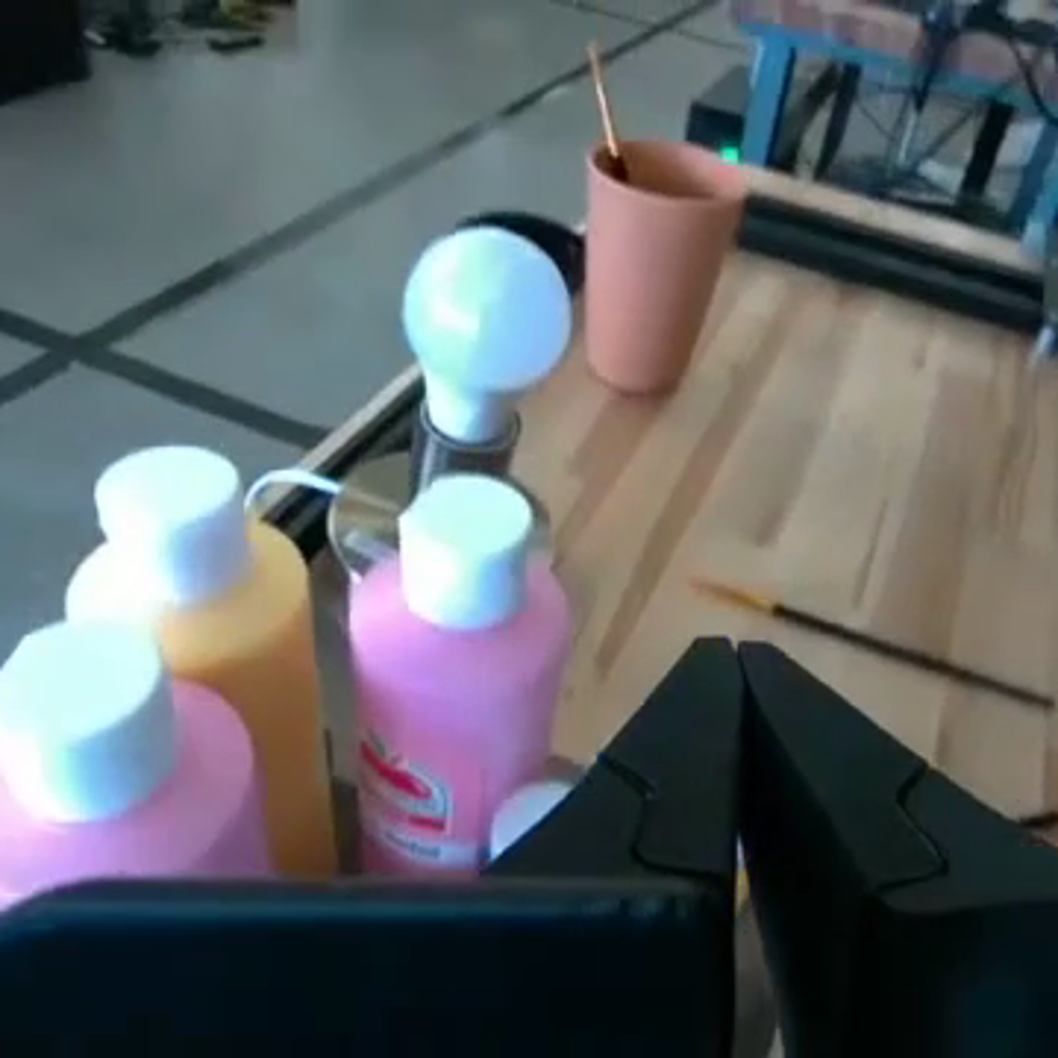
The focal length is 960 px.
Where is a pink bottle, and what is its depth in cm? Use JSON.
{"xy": [456, 606], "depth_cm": 20.2}
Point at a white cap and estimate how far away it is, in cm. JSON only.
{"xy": [77, 721], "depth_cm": 15.0}
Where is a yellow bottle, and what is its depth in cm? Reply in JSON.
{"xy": [195, 571], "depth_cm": 19.3}
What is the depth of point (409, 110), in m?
3.332
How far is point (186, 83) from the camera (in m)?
3.203
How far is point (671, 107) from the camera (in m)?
3.583
